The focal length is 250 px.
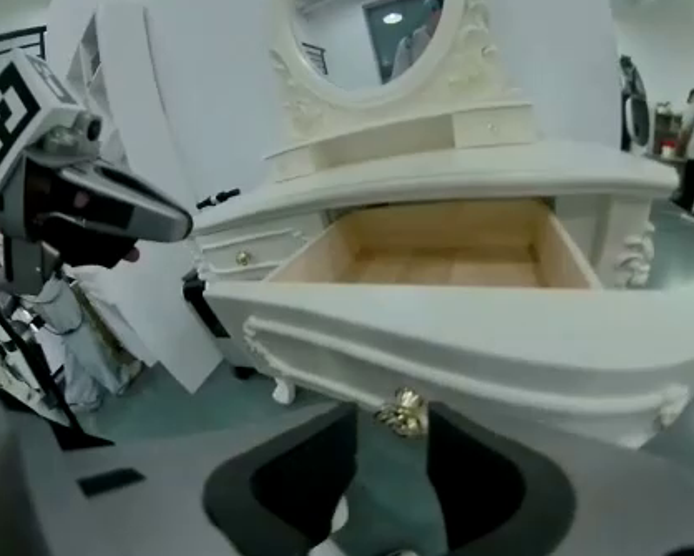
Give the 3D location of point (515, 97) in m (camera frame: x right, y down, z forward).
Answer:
(0.377, -0.432, 0.425)

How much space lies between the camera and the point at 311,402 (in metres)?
0.896

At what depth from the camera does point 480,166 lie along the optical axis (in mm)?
253

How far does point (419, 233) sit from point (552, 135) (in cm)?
49.5

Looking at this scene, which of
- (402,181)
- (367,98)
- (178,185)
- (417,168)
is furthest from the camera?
(178,185)

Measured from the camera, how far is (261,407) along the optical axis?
954 millimetres

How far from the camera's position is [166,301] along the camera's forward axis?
1048mm

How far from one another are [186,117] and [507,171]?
1.253 meters

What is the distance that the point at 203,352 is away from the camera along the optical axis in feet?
3.883

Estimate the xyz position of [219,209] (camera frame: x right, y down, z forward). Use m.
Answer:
(-0.339, -0.177, 0.633)

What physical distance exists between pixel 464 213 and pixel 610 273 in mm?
234

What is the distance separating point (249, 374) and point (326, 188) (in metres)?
1.029

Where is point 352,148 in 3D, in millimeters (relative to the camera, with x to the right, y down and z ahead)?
(8, -368, 669)

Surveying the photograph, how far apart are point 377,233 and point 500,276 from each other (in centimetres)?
22.1

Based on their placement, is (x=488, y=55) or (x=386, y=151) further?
(x=386, y=151)

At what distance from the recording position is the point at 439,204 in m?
0.358

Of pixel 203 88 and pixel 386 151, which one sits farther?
pixel 203 88

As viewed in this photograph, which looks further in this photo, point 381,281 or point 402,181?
point 381,281

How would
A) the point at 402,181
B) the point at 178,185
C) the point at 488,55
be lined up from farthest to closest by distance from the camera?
1. the point at 178,185
2. the point at 488,55
3. the point at 402,181

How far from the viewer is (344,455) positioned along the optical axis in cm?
9.0

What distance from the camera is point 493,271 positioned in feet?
0.986

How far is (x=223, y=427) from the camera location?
93.2cm

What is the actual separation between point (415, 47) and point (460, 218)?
0.510m
